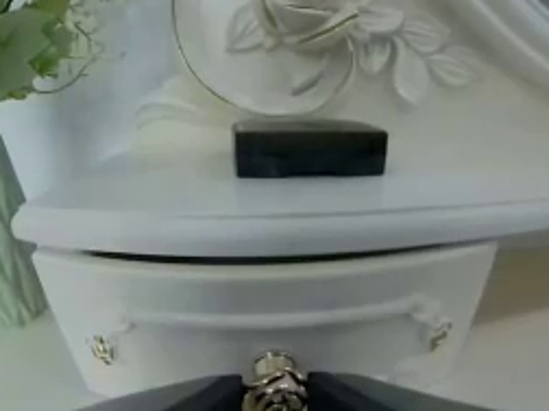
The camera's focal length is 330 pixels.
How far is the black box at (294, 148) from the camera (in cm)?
13.2
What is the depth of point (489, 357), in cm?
15.0
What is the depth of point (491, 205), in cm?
10.0
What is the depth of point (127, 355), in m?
0.11
